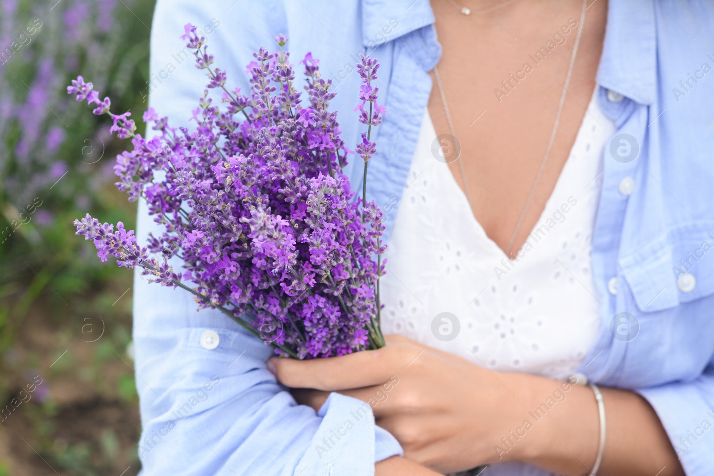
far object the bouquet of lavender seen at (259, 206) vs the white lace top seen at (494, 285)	the white lace top
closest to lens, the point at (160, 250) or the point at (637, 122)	the point at (160, 250)
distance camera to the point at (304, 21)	49.7 cm
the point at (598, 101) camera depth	55.2 cm
